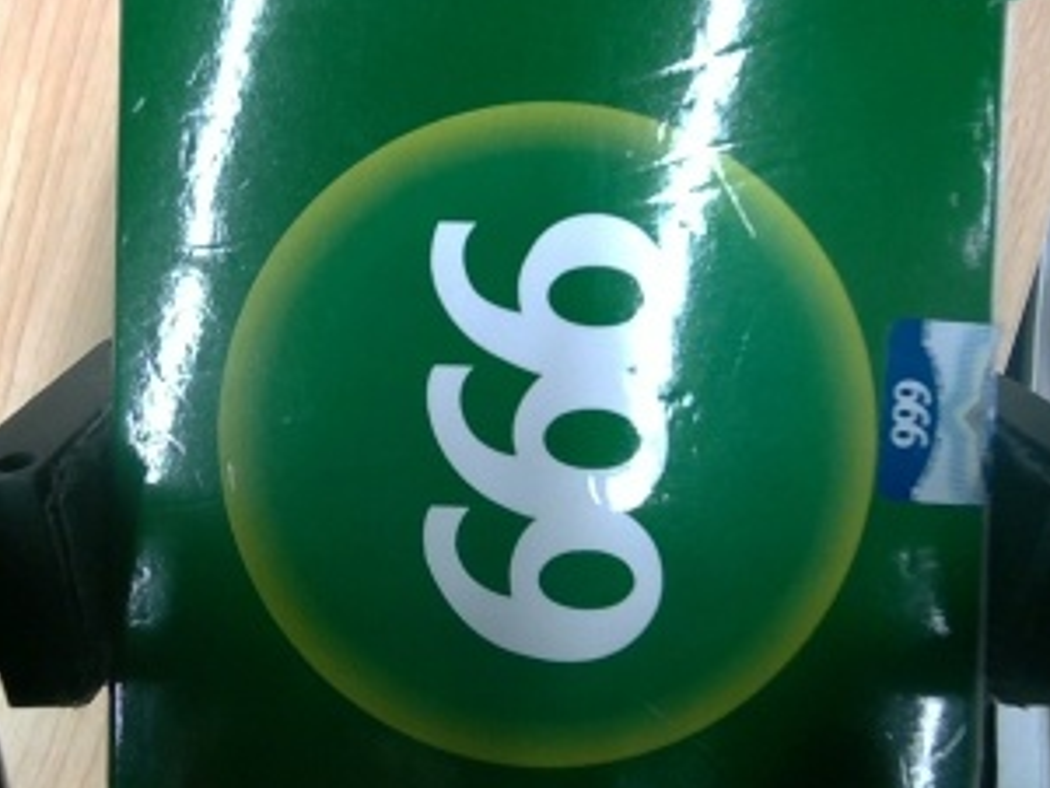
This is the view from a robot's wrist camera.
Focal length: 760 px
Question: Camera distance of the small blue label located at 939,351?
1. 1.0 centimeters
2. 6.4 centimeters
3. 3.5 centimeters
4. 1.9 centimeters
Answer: 2

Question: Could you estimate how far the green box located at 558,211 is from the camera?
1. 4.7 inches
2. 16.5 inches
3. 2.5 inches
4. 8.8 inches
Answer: 3

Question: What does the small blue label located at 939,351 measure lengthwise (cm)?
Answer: 1.5 centimeters.

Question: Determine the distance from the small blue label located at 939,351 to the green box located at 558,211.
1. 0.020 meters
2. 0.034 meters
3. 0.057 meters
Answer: 2

